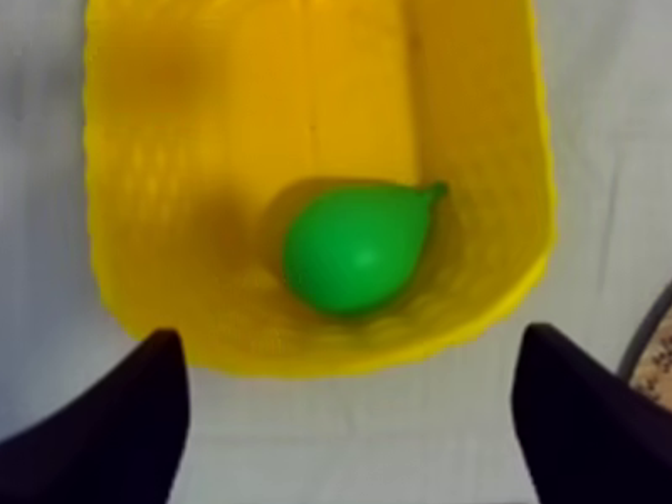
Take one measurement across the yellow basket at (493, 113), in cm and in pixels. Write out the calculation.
Physical span ≈ 19.1 cm
Edges: (84, 144), (548, 144)
Span in pixels = 548 - 84 = 464 px
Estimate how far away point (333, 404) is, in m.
0.368
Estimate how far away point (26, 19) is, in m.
0.356
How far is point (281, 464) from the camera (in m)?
0.367
